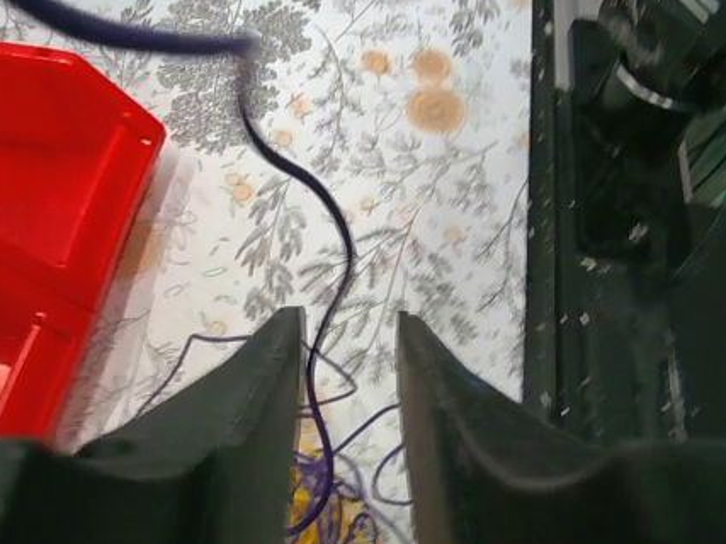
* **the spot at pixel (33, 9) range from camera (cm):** 45.5
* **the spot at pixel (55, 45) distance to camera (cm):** 44.2
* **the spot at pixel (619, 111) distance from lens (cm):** 40.8
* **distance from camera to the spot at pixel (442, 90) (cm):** 45.3
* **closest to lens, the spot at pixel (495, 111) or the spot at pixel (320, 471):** spot at pixel (320, 471)
